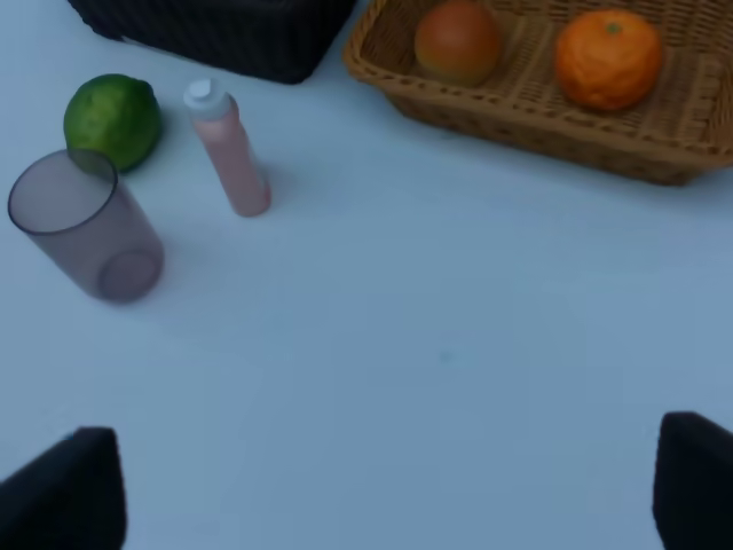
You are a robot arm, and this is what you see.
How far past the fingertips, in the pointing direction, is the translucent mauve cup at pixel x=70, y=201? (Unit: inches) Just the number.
13.9

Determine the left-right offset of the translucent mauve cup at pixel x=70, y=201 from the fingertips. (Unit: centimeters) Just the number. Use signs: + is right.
-20.0

